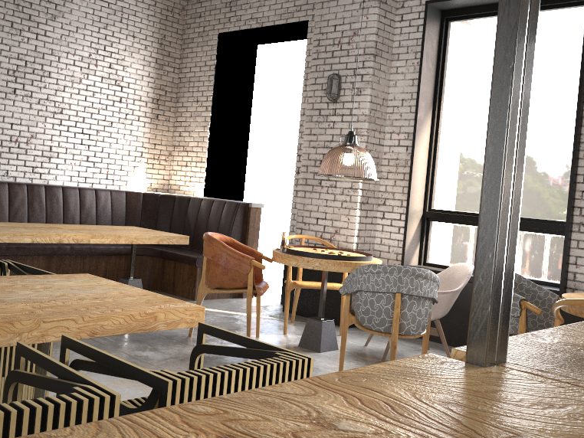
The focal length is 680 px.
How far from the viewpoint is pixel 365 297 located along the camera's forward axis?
4523 millimetres

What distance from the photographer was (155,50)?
30.1ft

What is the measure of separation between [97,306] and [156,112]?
680 centimetres

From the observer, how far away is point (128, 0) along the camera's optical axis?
345 inches

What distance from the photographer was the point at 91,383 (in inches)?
75.1

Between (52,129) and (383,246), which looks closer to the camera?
(383,246)

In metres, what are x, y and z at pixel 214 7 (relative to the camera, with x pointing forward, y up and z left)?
(9.05, 2.86, 1.05)

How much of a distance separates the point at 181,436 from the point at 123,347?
473cm

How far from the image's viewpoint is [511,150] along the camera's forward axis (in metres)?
1.18

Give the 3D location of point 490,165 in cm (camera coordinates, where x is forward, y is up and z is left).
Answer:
(118, 9, -34)

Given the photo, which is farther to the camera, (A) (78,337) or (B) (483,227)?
(A) (78,337)

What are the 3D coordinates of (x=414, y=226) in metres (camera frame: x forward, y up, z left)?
(6.95, -0.07, -1.24)

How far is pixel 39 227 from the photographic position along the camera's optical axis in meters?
6.45

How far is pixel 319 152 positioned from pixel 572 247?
2679 mm

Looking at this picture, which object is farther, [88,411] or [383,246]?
[383,246]

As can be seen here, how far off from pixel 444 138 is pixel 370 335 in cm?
223

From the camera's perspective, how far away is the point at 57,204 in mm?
7773

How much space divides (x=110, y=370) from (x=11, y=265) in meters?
2.15

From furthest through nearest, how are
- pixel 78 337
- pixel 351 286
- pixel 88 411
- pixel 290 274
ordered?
pixel 290 274 → pixel 351 286 → pixel 78 337 → pixel 88 411

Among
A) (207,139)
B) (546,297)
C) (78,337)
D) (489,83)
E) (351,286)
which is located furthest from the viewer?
(207,139)

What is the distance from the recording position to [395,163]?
705 centimetres

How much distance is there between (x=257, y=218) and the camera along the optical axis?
817 cm

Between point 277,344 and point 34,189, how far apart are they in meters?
3.58
